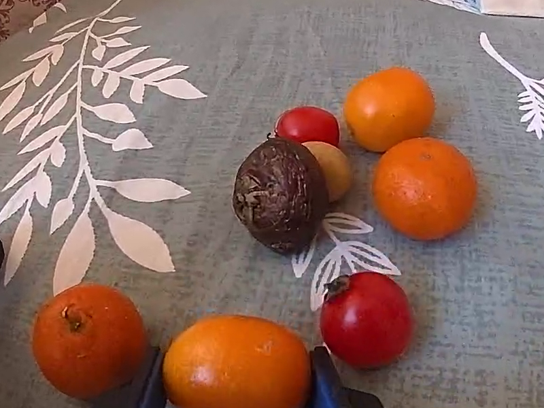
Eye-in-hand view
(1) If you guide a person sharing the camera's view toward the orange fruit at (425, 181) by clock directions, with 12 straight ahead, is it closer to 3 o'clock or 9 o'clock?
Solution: 3 o'clock
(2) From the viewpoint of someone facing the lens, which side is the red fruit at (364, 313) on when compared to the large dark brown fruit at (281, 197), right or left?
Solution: left
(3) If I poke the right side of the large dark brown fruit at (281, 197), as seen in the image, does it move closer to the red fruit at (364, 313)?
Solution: no
